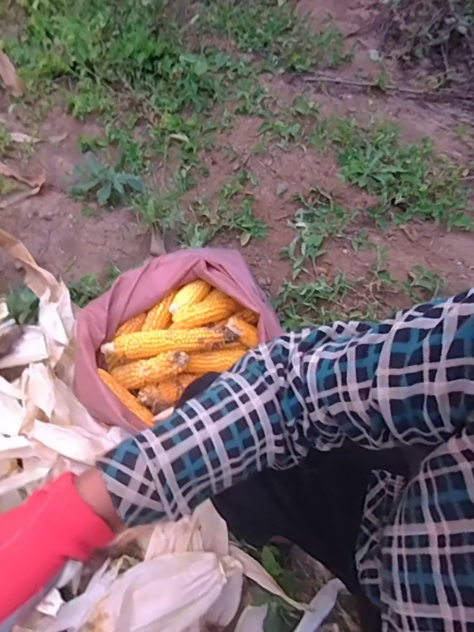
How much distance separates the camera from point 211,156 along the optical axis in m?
1.298

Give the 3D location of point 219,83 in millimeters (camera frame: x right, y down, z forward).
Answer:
(-64, -864, 1510)

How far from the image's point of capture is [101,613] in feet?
1.991

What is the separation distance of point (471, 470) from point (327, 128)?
1300 millimetres

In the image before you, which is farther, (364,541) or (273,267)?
(273,267)

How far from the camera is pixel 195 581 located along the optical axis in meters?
0.649

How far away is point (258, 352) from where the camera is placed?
37.9 centimetres

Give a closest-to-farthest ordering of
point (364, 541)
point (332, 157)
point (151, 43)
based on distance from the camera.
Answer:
point (364, 541), point (332, 157), point (151, 43)

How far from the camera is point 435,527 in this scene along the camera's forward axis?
0.265m

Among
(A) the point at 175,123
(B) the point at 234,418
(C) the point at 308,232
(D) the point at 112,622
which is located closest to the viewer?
(B) the point at 234,418

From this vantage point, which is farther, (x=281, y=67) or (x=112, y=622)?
(x=281, y=67)

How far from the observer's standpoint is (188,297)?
789 millimetres

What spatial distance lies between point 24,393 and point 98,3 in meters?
1.943

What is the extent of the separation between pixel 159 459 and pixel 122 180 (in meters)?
1.096

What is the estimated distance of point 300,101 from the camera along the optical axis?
141.6 cm

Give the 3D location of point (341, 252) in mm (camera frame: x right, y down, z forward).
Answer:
(264, -160, 1003)

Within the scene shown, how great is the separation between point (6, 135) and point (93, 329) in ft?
3.518

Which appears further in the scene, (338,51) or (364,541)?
(338,51)

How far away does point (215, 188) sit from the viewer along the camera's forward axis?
3.958ft

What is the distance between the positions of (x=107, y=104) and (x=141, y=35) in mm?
325

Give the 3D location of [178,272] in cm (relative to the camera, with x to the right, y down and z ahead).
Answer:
(-11.5, -8.6, 79.0)

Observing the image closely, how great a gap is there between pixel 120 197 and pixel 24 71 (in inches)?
32.03

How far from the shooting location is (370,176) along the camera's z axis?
1171 millimetres
